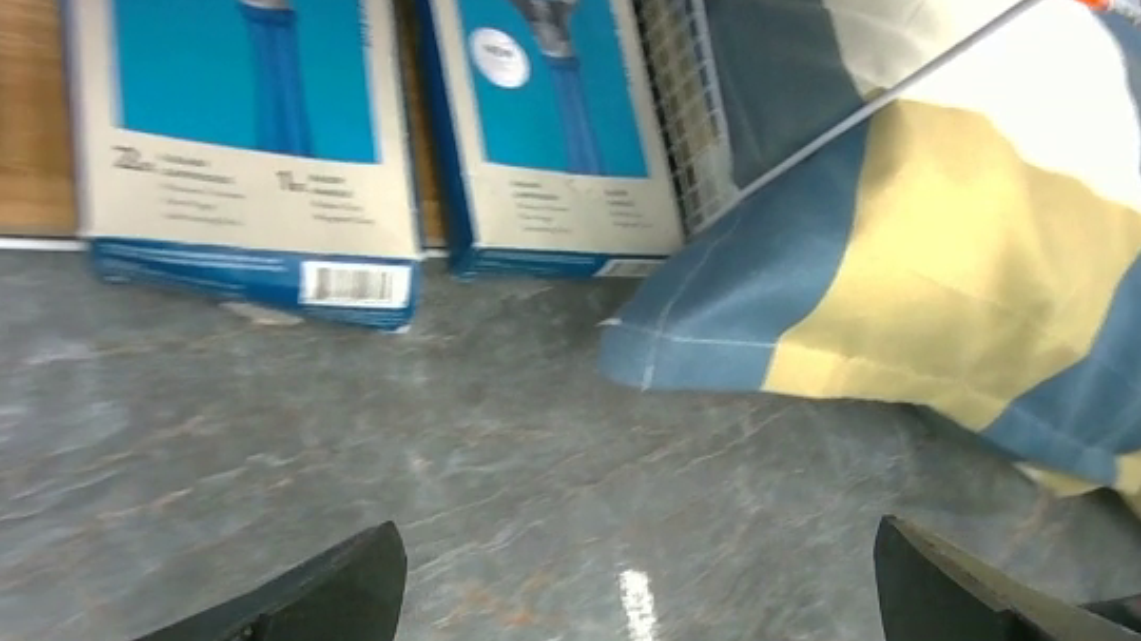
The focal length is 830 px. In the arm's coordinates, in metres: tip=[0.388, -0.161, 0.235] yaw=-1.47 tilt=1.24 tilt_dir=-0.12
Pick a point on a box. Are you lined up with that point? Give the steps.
Box: pixel (557, 178)
Where the gripper would land if lowered vertically: (342, 626)
Offset right in the picture ≈ 0.062 m
Offset up in the picture ≈ 0.199 m
Picture right, in the arm's axes = (cos(yaw), sin(yaw)) = (cos(-1.47), sin(-1.47)) = (0.101, -0.995)
Picture up, in the arm's axes = (-sin(yaw), cos(yaw)) = (0.995, 0.101)
Move = offset right * picture right + offset up * picture up = 0.062 * (0.101, -0.995) + 0.199 * (0.995, 0.101) = (0.204, -0.042) m
Goal = tip + move = (0.388, -0.161) + (0.204, -0.042) = (0.592, -0.203) m
Length of the move = sqrt(0.204^2 + (-0.042)^2) = 0.208 m
Lined up (within 0.02 m)? 0.208 >= 0.02, so no
